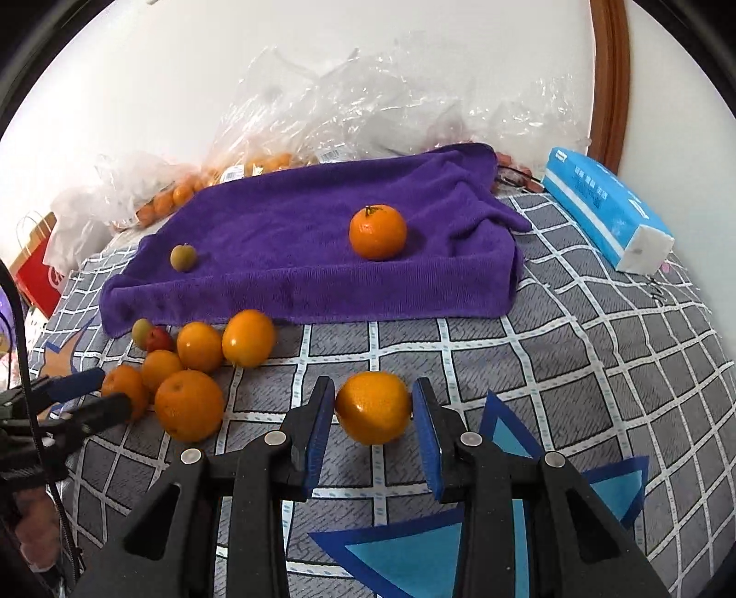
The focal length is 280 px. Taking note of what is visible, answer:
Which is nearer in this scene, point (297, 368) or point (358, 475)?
point (358, 475)

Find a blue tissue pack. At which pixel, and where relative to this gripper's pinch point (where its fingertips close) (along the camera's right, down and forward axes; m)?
(606, 209), offset (0.210, -0.130, 0.049)

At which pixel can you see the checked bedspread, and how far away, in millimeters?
(574,368), 126 millimeters

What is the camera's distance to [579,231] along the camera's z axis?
207 millimetres

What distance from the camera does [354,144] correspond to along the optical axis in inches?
12.28

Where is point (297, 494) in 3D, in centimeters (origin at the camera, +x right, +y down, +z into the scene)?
(-2.0, 4.9, 6.3)

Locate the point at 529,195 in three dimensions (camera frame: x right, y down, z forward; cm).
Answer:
(17.7, -13.3, 26.5)

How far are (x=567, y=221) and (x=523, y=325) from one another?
0.501ft

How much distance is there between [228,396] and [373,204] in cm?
22.3

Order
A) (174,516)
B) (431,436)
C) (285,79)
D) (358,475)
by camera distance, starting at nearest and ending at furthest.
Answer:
(174,516)
(431,436)
(358,475)
(285,79)

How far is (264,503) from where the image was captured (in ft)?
0.166

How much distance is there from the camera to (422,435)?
3.52 inches

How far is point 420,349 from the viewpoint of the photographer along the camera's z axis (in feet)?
0.515

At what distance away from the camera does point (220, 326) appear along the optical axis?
179 mm

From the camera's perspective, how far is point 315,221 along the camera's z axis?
10.38 inches

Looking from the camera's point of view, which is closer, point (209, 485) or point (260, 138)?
point (209, 485)

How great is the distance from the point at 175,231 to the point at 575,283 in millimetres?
393

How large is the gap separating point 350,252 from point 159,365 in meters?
0.162

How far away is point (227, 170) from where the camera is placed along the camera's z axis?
0.359 meters
